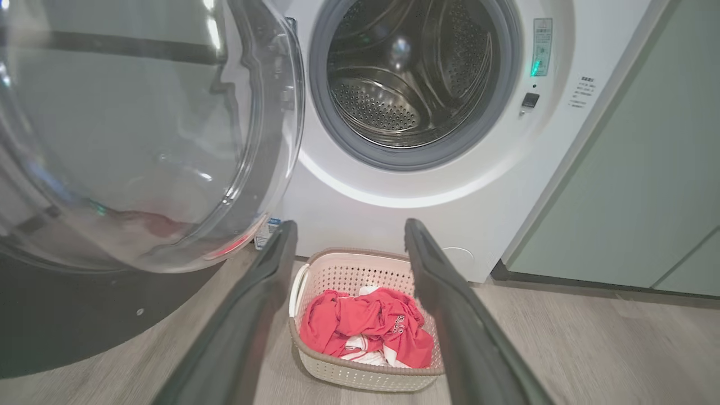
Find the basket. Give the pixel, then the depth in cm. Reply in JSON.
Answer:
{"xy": [349, 255], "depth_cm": 60.8}

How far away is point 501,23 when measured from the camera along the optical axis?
0.39 metres

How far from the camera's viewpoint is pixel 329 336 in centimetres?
51.2

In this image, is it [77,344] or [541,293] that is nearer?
[77,344]

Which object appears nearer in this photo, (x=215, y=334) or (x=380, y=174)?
(x=215, y=334)

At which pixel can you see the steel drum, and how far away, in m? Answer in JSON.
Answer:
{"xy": [405, 73], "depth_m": 0.813}

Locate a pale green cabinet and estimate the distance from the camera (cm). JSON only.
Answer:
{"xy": [647, 169], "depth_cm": 49.4}

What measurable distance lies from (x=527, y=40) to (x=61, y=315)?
62.4 centimetres

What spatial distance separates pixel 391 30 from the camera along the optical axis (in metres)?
0.75

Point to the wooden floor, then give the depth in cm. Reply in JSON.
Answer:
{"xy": [590, 349], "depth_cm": 63.8}

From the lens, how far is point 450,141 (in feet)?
1.72

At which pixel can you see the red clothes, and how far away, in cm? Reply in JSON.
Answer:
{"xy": [365, 332], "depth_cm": 53.2}

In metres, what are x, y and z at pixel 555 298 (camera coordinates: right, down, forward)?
(0.549, 0.285, 0.753)

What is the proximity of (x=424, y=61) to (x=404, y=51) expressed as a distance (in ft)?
0.20

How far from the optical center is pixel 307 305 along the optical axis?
1.863 ft

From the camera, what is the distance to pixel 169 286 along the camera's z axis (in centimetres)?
31.1

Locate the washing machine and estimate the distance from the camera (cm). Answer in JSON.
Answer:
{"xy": [394, 197], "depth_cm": 60.4}

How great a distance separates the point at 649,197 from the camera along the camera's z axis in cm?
53.0

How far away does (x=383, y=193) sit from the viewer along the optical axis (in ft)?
1.97

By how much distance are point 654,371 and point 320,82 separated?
38.98 inches

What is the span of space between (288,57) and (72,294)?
0.970ft

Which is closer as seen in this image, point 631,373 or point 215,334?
point 215,334

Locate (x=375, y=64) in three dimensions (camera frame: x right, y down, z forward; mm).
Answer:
(52, -389, 810)
